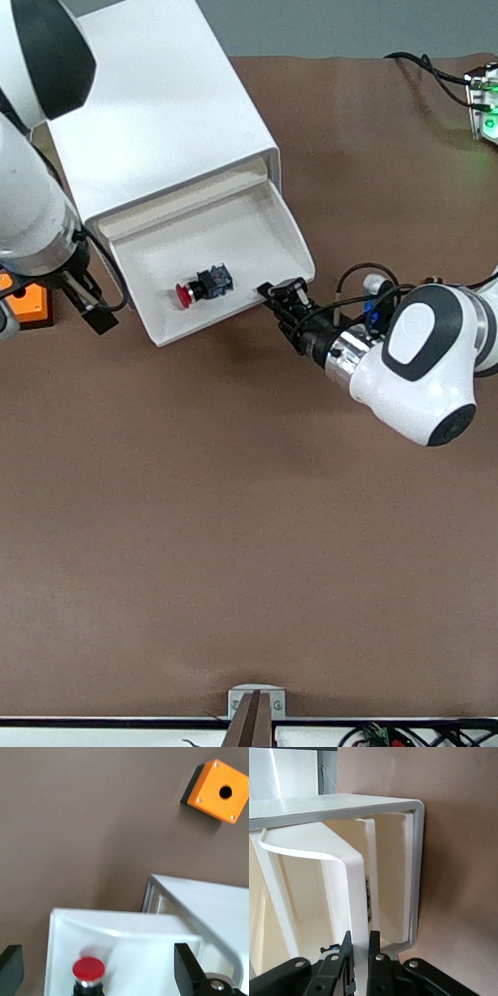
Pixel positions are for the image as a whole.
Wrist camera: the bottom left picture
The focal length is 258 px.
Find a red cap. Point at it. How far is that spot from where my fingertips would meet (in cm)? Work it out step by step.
Where the fingertips would meet: at (98, 948), depth ≈ 16.4 cm
Red cap: at (88, 968), depth ≈ 29.9 cm
Forward = object depth - fingertip depth = 29.9 - 16.4 = 13.5 cm
Right of the fingertips ≈ -2.1 cm
Down from the fingertips ≈ 7.3 cm
Distance = sqrt(forward^2 + right^2 + down^2) = sqrt(13.5^2 + (-2.1)^2 + 7.3^2) = 15.5 cm
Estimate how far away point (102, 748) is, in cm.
41.8
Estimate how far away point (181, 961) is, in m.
0.130
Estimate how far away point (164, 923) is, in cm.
29.7
